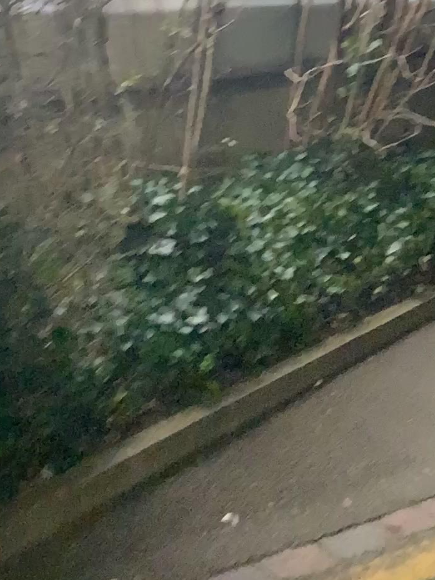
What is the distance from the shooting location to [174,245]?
11.9ft

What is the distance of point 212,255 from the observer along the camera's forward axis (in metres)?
3.73

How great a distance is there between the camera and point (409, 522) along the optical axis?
2887 mm

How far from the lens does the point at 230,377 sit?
3501 millimetres

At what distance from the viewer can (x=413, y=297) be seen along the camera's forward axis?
14.5 ft

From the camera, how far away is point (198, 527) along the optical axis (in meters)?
2.77

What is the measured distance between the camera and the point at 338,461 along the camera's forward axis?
3166 millimetres

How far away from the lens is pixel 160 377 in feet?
10.7

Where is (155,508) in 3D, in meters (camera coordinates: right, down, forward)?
(-0.17, 0.60, 2.82)

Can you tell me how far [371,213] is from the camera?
4.68 meters
